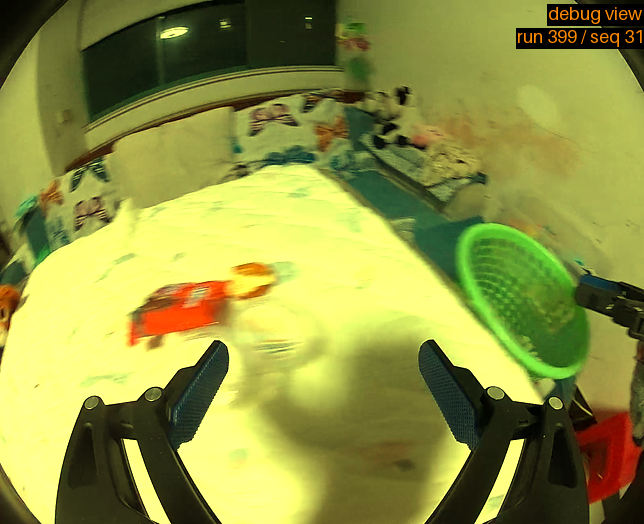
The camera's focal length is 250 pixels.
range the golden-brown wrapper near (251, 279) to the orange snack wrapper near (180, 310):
8.5 cm
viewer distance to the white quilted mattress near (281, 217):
35.5 cm
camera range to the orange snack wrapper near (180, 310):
17.9 cm
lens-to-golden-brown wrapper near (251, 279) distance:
24.7 cm
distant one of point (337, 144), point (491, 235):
Point (337, 144)
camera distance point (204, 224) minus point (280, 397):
17.5 cm
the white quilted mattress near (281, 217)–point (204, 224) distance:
12.4 cm
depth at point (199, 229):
34.2 cm
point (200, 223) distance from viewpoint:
35.5 cm
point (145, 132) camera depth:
74.8 cm
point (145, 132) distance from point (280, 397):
117.9 cm
